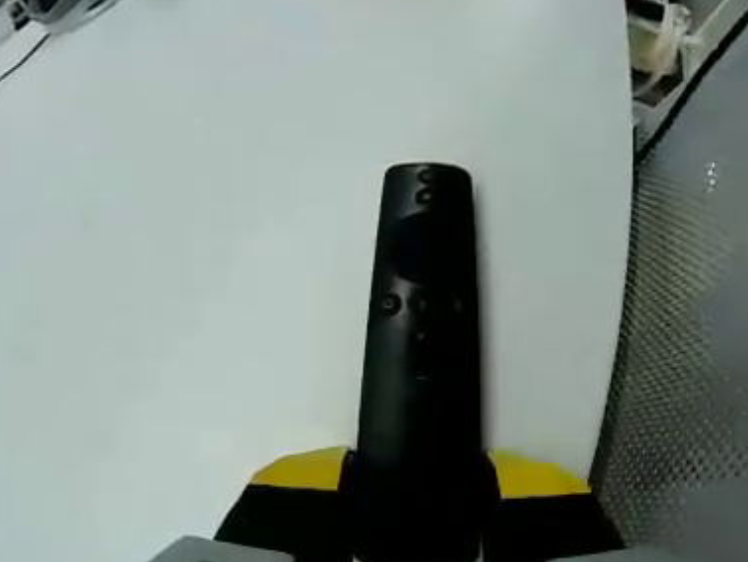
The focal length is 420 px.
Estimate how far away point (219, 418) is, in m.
0.127
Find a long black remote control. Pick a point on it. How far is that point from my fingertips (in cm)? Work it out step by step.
Where the fingertips would meet: pixel (412, 403), depth ≈ 12.4 cm
Long black remote control: pixel (415, 467), depth ≈ 9.9 cm
Forward = object depth − fingertip depth = 9.9 − 12.4 = -2.5 cm
Right of the fingertips ≈ 0.1 cm
Down from the fingertips ≈ 0.9 cm
Distance = √(forward² + right² + down²) = √((-2.5)² + 0.1² + 0.9²) = 2.7 cm
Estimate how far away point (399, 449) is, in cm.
10.2
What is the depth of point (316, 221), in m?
0.176
